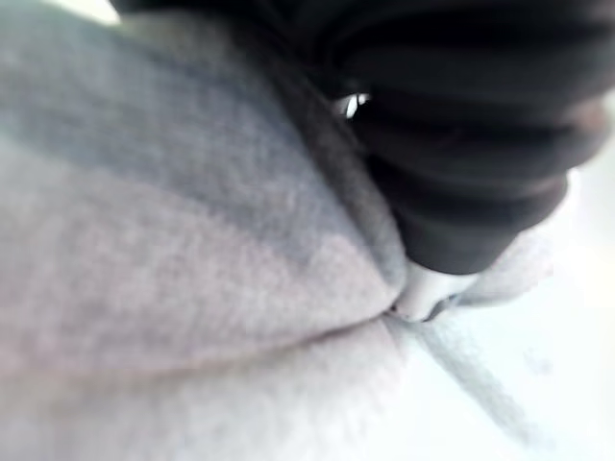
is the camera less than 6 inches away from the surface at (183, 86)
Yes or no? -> Yes.
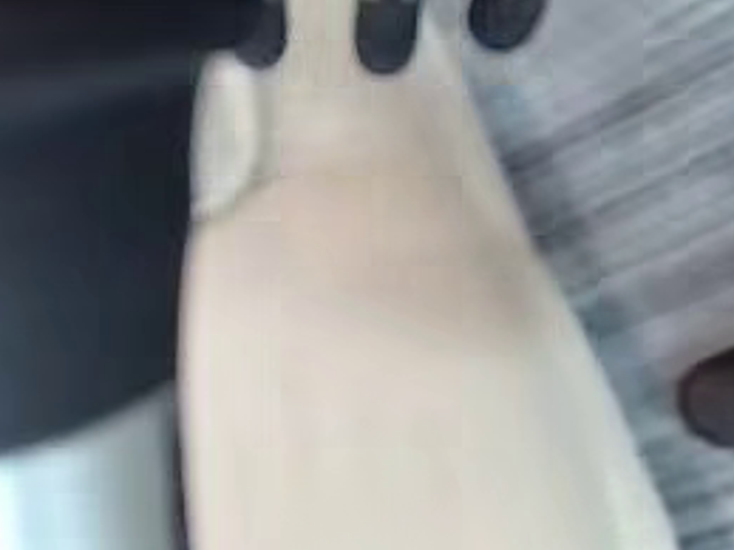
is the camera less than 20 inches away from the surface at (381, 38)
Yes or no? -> Yes.
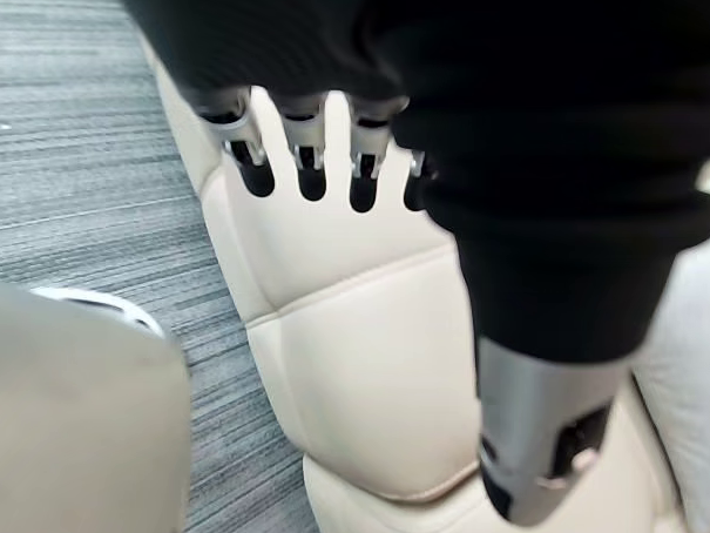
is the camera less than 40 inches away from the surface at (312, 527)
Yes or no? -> Yes.
